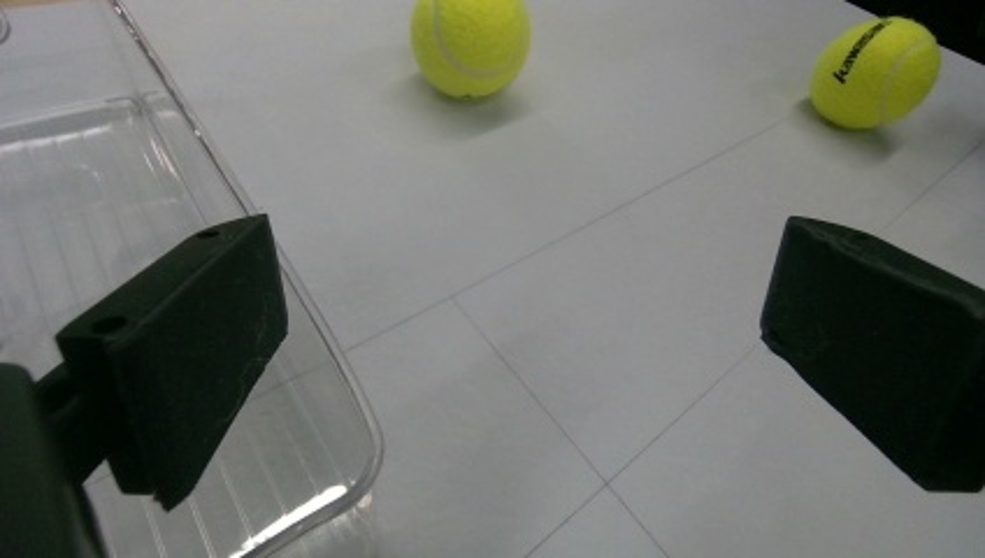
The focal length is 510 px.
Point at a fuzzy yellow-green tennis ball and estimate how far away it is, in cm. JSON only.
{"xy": [876, 68], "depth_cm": 30.3}
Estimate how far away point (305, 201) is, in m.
0.229
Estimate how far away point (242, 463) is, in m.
0.155
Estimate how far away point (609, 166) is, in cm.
28.2
